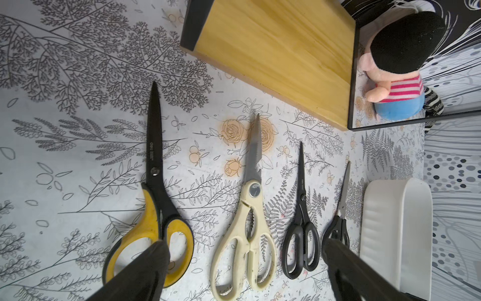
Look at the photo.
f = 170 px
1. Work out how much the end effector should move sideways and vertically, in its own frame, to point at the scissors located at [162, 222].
left 7.1 cm; down 3.1 cm
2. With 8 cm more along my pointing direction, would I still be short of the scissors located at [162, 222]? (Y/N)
N
